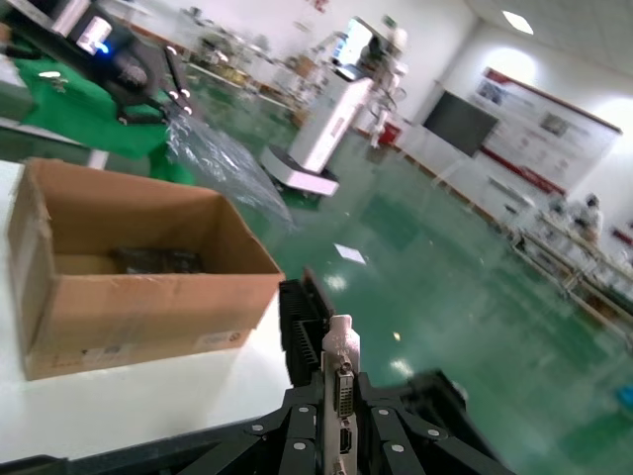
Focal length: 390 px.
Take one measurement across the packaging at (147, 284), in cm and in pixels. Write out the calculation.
Real span ≈ 28.6 cm
Edges: (132, 176), (159, 359)
Span in the image = √((159 − 132)² + (359 − 176)²) = 185 px
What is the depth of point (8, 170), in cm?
73.2
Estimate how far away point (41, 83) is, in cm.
114.4
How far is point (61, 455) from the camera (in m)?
0.405
